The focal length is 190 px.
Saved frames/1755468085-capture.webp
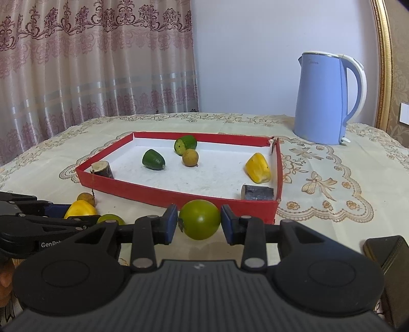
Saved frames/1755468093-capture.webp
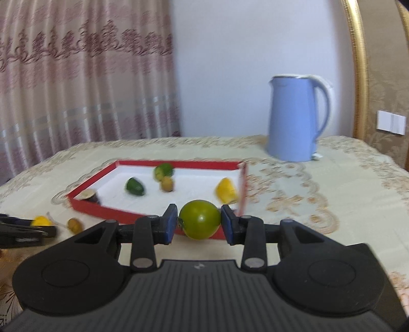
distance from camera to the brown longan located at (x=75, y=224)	244 mm.
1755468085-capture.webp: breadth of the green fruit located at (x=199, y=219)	30 mm.
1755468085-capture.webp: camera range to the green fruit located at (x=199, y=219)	124 mm.
